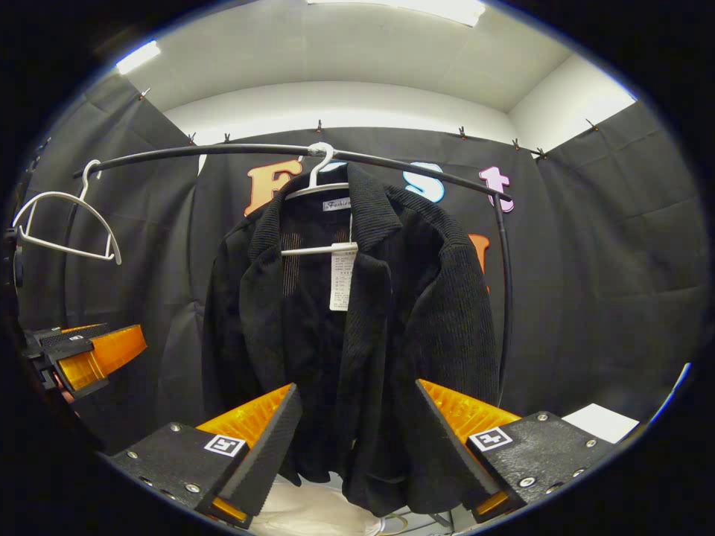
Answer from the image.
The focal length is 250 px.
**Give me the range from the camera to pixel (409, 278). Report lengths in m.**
0.264 metres

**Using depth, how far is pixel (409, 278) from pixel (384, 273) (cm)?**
6.7 centimetres

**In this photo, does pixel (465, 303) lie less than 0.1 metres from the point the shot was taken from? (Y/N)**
N

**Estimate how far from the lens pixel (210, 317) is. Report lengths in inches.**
13.9 inches

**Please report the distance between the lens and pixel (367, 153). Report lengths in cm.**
110.6 centimetres

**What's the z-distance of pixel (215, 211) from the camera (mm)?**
1024 millimetres

